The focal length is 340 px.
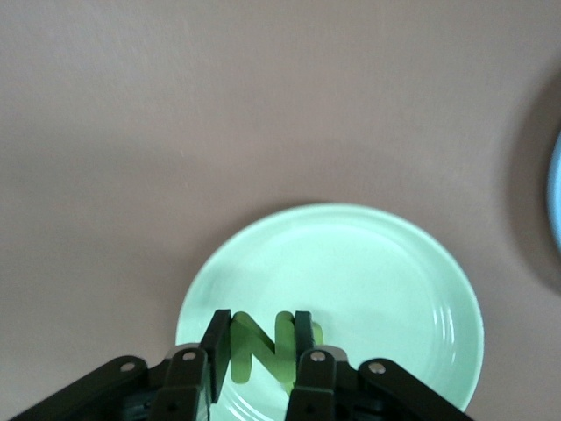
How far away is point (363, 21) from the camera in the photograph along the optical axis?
0.209m

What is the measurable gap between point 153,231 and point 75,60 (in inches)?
4.71

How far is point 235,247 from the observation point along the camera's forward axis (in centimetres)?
21.0

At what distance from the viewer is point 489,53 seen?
21.1cm

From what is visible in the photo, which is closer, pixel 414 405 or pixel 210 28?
pixel 414 405

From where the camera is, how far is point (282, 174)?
226mm

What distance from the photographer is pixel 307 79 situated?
8.48 inches

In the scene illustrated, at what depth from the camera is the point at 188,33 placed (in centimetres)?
21.2

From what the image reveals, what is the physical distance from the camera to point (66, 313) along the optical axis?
244 mm

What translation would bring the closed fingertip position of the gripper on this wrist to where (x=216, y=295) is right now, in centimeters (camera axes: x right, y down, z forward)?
(-3.4, -0.9, 6.0)

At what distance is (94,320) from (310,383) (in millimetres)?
209

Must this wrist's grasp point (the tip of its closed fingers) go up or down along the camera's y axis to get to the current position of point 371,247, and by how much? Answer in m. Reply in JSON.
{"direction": "up", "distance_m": 0.040}

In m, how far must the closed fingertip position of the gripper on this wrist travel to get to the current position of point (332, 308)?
0.085

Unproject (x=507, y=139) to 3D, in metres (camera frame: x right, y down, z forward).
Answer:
(0.146, -0.049, 0.220)

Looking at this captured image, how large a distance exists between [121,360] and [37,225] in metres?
0.174

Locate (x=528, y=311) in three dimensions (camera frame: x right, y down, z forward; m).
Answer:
(0.174, 0.069, 0.239)

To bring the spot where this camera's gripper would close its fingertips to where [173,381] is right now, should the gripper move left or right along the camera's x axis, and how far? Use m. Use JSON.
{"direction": "left", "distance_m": 0.022}

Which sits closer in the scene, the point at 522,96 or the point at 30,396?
the point at 522,96

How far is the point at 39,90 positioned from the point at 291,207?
0.181 meters

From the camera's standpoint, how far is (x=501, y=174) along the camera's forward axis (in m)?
0.224

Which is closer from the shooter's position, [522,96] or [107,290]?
[522,96]

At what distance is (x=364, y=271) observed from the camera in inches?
9.07

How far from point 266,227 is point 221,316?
2.80 inches

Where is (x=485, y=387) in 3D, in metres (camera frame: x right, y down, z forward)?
(0.150, 0.128, 0.249)

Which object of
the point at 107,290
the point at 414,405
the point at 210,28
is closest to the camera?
the point at 414,405

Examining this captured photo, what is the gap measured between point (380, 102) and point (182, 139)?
131 mm

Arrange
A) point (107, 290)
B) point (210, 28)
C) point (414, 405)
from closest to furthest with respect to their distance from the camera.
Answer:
1. point (414, 405)
2. point (210, 28)
3. point (107, 290)
